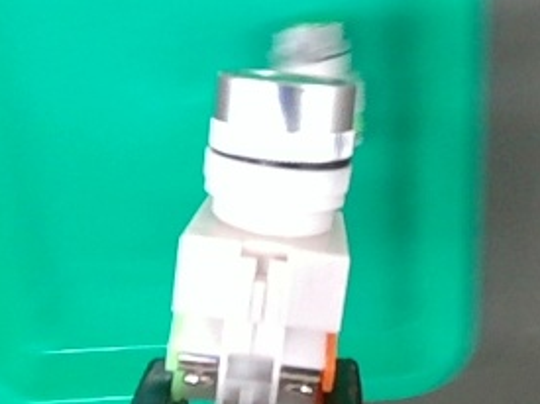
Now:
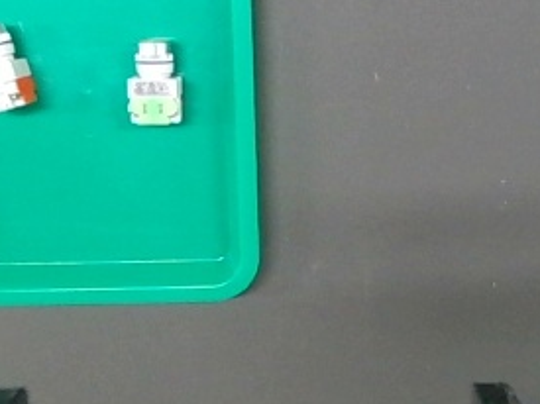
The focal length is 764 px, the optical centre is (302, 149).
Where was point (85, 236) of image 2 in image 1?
hidden
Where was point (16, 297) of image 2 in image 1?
out of view
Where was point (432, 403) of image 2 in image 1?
out of view
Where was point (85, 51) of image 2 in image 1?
[189, 36]
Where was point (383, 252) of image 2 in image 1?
out of view
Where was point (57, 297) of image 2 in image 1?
out of view
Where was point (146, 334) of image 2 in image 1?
out of view
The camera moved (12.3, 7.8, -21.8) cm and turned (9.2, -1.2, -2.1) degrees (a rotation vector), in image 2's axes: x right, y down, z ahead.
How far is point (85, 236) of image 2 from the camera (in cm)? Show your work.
In image 1: hidden, so can't triangulate
Estimated depth ≈ 61.3 cm
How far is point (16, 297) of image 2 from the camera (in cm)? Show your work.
In image 1: out of view, so can't triangulate
Estimated depth ≈ 59.3 cm
